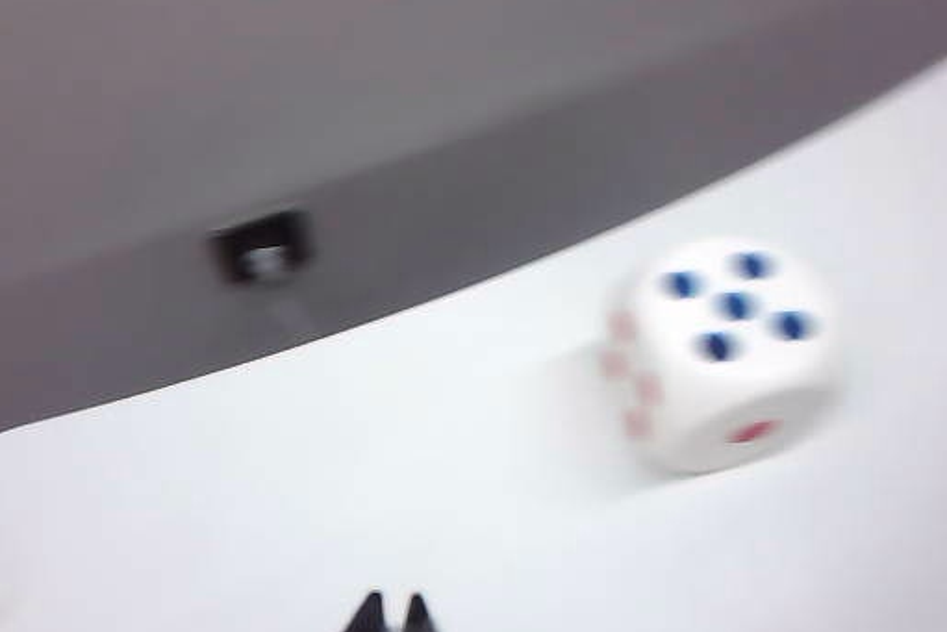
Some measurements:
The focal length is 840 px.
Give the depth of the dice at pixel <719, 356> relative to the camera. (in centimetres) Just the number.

36.1

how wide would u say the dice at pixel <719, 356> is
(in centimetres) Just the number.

10.5

